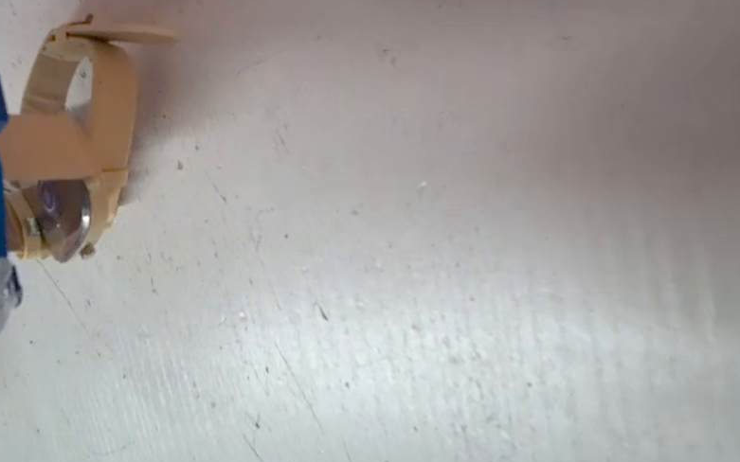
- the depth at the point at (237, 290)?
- About 19.3 cm
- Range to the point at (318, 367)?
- About 19.1 cm
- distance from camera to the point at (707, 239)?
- About 15.3 cm
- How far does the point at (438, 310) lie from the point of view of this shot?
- About 17.5 cm
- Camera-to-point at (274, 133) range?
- About 17.4 cm
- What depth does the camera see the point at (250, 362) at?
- About 19.9 cm
